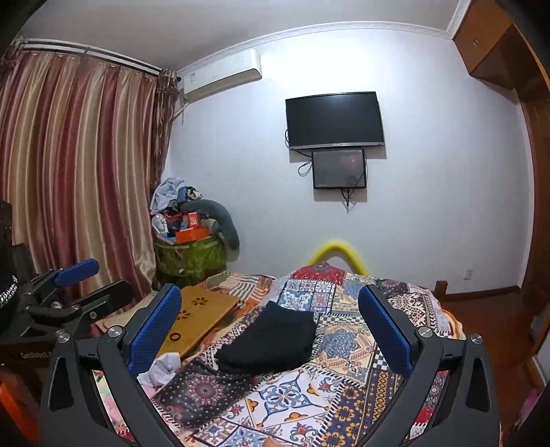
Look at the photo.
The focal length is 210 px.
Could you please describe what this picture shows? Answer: The picture shows a room viewed past a black gripper with blue pads, with a folded black cloth and a brown board lying on a colourful patterned fabric, striped curtains at the left, and an air conditioner and two dark screens mounted on a pale wall.
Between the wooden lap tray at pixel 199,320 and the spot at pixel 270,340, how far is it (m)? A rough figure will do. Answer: 0.4 m
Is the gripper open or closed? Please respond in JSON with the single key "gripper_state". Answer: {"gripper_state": "open"}
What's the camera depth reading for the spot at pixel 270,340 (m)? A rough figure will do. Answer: 0.5 m
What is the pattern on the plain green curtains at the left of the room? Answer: The curtains are not plain green; they have vertical stripes in reddish and beige tones.
